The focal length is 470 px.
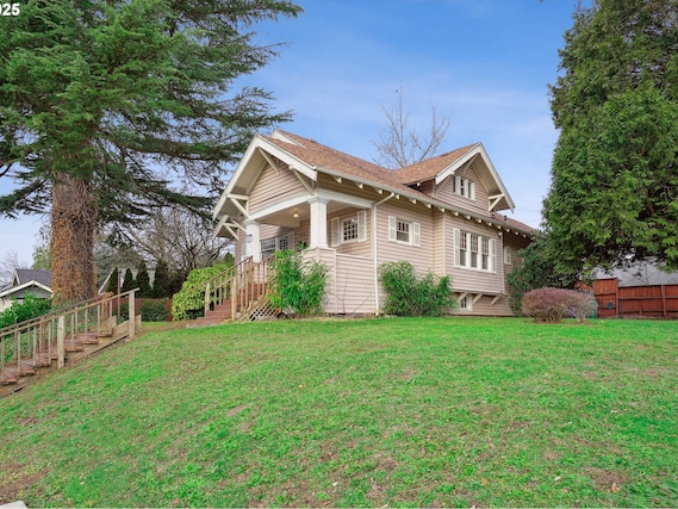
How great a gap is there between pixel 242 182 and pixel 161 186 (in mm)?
3962

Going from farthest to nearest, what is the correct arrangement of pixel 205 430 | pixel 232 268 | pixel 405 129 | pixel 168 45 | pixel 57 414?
pixel 405 129 → pixel 232 268 → pixel 168 45 → pixel 57 414 → pixel 205 430

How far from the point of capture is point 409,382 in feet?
18.1

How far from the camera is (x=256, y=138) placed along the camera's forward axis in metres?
13.9

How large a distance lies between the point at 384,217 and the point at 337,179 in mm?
2354

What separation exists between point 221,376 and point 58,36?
10.4 metres

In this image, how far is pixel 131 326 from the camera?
10841mm

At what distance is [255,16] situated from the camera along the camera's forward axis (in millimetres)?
16787

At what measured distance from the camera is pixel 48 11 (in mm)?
11426

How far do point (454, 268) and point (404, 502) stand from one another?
44.5 ft

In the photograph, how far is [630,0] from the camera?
1715cm

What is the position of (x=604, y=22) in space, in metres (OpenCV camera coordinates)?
(10.10, -8.83, 17.52)

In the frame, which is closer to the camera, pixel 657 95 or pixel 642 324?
pixel 642 324

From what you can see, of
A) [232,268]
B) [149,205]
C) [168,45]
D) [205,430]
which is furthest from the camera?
[149,205]

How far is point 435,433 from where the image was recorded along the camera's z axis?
412 cm

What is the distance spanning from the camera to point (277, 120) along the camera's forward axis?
1811 centimetres

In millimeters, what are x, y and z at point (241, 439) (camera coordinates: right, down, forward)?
(-976, 1848, 4677)

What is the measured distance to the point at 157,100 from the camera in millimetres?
11821

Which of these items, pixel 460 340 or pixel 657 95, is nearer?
pixel 460 340

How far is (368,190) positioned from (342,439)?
33.7 feet

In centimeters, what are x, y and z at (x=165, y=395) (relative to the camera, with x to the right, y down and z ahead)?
(-244, 197, 658)

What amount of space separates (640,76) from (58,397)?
1972 cm
